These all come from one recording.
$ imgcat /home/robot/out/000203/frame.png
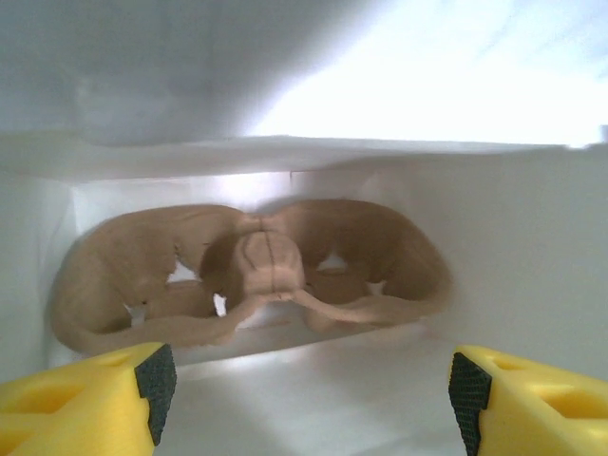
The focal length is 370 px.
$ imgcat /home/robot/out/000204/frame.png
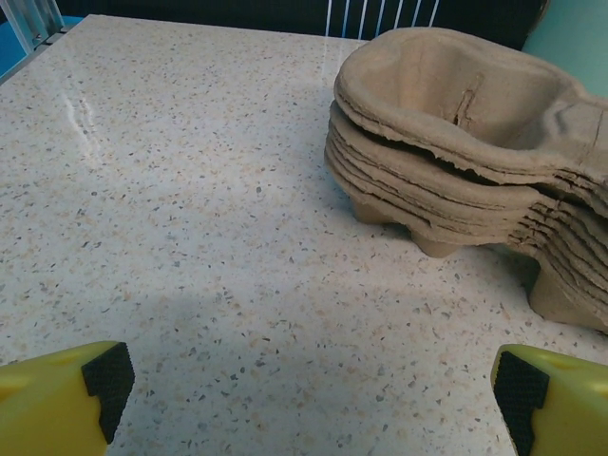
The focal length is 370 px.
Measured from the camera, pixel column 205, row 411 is 148 millimetres away.
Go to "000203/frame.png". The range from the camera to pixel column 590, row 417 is 67 millimetres.
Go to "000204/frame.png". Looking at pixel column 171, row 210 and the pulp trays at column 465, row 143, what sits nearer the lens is the pulp trays at column 465, row 143.
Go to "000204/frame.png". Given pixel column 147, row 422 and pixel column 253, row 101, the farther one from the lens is pixel column 253, row 101.
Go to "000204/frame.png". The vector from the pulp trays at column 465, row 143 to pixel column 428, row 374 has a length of 101 millimetres.
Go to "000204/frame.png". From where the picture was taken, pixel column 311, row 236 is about 211 millimetres away.
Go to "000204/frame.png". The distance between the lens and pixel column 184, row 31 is 385 millimetres.
